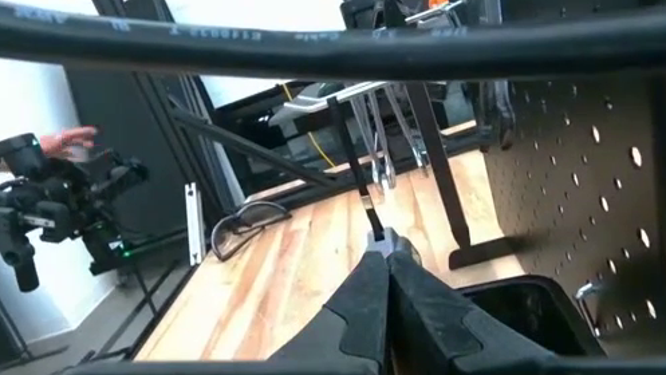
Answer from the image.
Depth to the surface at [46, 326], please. 275.1 centimeters.
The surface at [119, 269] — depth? 87.8 centimeters.
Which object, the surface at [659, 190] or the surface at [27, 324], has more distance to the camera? The surface at [27, 324].
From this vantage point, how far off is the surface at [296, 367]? 3.5 centimeters.
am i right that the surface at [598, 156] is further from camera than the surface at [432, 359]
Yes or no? Yes.
